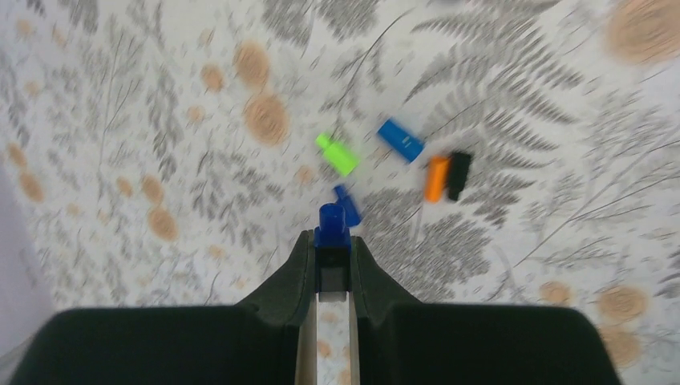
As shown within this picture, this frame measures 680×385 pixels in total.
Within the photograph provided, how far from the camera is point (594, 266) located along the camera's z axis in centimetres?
22.8

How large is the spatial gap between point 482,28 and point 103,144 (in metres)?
0.35

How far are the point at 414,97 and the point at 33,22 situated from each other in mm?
352

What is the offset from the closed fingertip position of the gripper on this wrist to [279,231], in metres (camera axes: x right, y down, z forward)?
(-0.053, 0.013, 0.160)

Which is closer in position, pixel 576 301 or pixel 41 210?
pixel 576 301

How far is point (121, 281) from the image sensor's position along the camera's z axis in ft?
1.42

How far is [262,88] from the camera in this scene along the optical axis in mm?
259

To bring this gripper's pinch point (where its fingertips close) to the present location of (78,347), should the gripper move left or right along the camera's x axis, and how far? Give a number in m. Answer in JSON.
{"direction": "left", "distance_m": 0.022}

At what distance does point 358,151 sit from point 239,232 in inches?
5.82

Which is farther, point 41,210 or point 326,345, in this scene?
point 41,210

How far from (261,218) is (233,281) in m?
0.09

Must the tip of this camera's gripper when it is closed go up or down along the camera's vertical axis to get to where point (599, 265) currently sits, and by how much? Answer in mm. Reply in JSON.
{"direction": "down", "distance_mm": 28}

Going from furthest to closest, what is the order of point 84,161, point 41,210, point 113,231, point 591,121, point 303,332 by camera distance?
point 41,210, point 113,231, point 84,161, point 591,121, point 303,332

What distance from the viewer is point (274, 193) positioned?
294 millimetres

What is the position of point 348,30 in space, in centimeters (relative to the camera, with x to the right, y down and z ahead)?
(0.4, -10.7, 22.2)

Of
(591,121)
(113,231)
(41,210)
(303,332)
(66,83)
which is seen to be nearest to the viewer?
(303,332)

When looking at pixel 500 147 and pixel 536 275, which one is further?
pixel 536 275

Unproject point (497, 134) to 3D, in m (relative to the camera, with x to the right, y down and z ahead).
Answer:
(0.098, -0.039, 0.217)

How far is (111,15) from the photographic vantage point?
27.9cm

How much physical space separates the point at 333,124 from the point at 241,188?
0.11 m

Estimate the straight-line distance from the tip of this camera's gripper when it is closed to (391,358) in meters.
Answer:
0.10

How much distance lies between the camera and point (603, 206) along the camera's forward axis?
8.36 inches

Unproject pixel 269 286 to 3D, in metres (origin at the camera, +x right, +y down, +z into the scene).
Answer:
(-0.018, 0.023, 0.088)

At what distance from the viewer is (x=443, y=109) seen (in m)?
0.22

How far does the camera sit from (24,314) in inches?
19.63

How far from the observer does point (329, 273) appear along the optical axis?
0.12 metres

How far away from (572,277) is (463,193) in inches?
3.72
